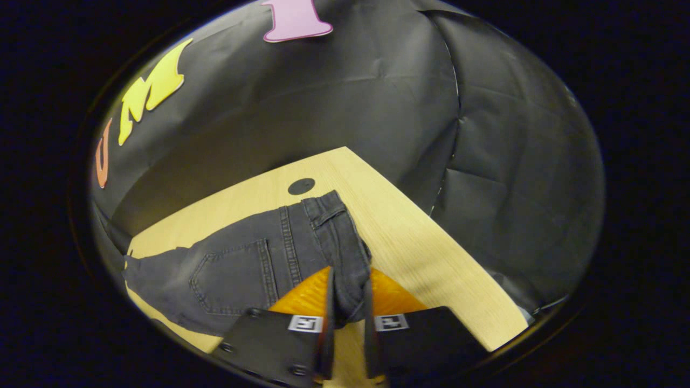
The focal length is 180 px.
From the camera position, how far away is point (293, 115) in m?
0.353

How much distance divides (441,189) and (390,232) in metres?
0.583

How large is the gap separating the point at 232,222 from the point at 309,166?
21.3 cm

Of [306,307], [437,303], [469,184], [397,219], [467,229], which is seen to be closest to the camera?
[306,307]

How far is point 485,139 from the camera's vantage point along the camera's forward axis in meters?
0.408

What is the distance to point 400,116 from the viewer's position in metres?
0.412

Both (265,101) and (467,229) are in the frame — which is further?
(467,229)

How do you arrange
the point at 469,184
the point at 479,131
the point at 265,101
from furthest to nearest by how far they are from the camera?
the point at 469,184 > the point at 479,131 > the point at 265,101

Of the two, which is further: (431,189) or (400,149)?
(431,189)

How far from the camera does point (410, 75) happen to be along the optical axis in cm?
34.6

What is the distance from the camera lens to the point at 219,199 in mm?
353

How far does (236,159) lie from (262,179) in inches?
3.70

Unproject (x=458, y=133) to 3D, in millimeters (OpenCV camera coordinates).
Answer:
(392, -255, 474)

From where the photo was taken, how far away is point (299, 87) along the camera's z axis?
312 mm

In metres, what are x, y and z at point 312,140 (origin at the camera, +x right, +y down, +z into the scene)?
(-0.086, -0.166, 0.416)

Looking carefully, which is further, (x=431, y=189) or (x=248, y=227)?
(x=431, y=189)

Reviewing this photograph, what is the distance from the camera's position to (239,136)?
32.5 centimetres

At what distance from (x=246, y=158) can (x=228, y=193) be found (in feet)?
0.364

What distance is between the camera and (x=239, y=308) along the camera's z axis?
11.7 centimetres

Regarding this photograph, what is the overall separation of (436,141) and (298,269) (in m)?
0.527

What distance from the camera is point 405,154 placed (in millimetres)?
463

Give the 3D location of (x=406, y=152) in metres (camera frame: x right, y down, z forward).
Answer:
(0.174, -0.148, 0.461)

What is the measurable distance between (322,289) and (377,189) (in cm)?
18.4
